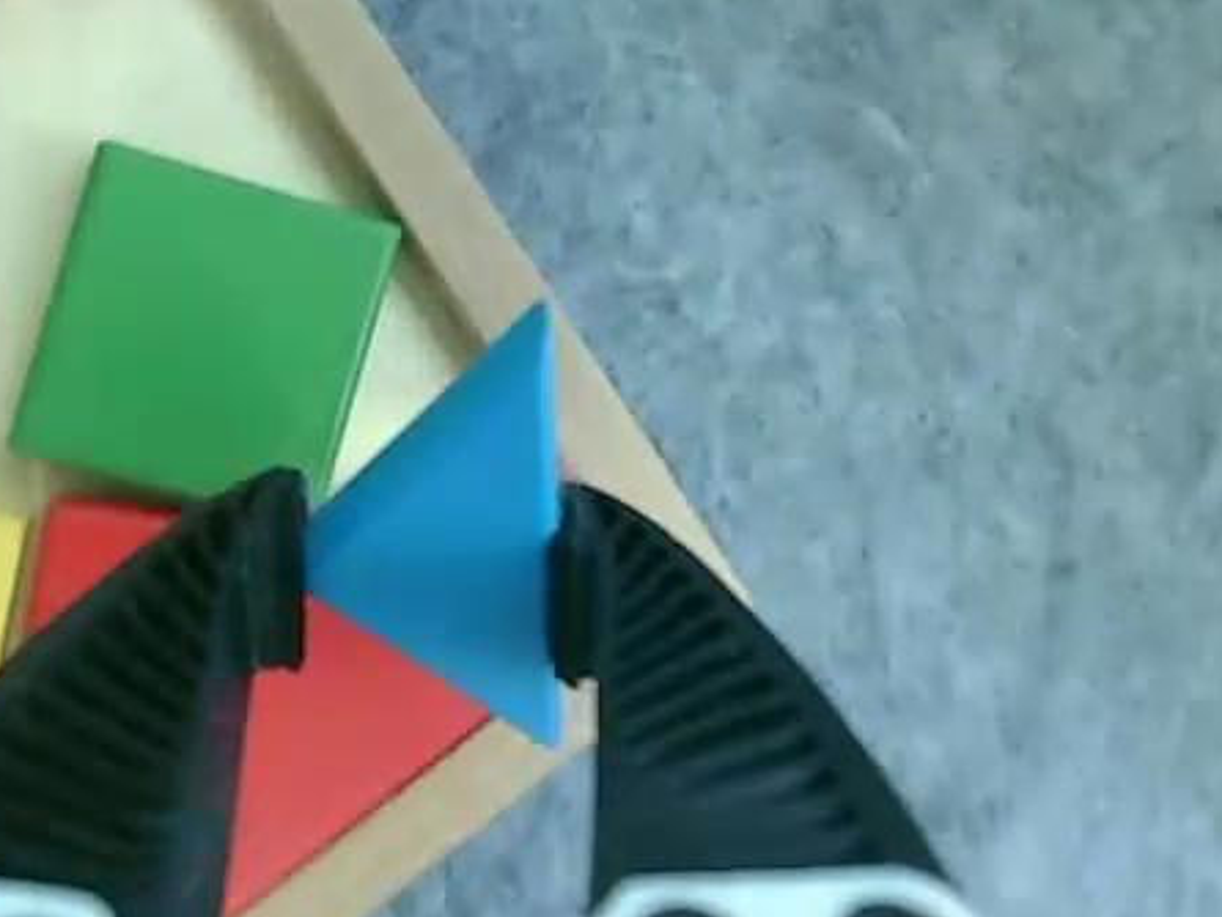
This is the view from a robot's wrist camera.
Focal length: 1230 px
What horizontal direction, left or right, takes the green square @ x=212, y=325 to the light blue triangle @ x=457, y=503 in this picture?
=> Right
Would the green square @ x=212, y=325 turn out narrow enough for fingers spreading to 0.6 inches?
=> No
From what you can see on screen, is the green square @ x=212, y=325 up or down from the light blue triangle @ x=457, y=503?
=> Up
